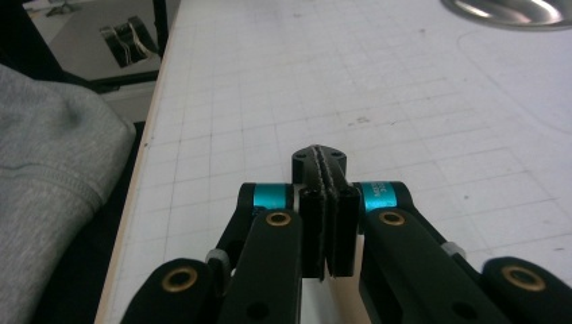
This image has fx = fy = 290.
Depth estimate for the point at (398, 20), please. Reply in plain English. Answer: In camera coordinates, the point at (398, 20) has a depth of 12.0 inches.
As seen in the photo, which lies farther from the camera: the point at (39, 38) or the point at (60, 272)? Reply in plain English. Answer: In this photo, of the point at (39, 38) and the point at (60, 272), the more distant one is the point at (39, 38).
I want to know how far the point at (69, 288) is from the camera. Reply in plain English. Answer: The point at (69, 288) has a depth from the camera of 8.5 inches.
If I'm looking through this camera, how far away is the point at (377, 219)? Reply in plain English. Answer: Along the camera's viewing axis, the point at (377, 219) is 2.7 inches out.
